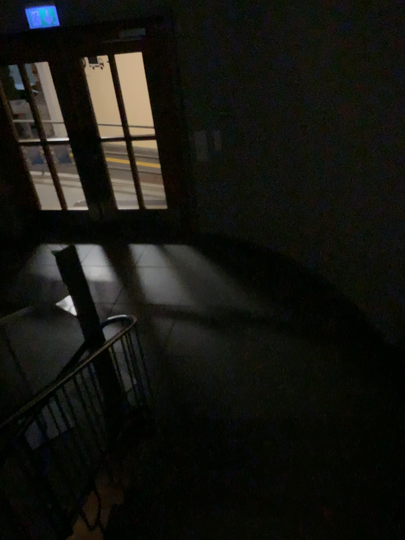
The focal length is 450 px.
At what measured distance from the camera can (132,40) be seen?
4582 mm

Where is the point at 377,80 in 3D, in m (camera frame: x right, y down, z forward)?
(1.17, -1.23, 3.02)

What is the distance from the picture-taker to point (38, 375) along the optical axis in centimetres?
387

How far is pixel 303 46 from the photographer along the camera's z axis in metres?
3.58

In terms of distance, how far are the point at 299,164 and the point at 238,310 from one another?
4.79ft

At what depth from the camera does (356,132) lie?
3.38 metres

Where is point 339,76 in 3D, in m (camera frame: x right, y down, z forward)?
(1.02, -1.39, 3.35)

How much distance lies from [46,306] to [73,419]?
2.45m

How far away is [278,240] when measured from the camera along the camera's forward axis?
16.0 ft

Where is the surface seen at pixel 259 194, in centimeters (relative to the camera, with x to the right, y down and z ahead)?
(61, -74, 478)

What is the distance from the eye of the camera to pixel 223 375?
11.9 ft

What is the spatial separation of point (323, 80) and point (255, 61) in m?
0.77

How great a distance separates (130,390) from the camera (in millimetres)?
3484

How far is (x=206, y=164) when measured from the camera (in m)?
5.00

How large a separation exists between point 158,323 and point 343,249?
181 cm

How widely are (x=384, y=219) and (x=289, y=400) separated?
152cm

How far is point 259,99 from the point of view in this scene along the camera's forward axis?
418 cm
